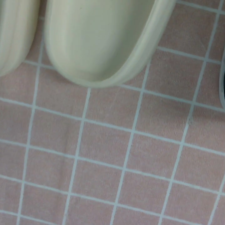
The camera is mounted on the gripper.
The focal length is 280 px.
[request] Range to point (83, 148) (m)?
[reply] ~0.290 meters
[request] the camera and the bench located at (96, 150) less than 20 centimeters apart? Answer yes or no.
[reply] No
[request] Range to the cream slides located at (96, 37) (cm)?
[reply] ~24.7 centimeters
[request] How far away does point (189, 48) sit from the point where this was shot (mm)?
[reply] ~253 millimeters
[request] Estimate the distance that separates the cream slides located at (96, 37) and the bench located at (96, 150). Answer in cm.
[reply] ~11.0 centimeters
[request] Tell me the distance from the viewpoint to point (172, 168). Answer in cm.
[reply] ~27.9 centimeters
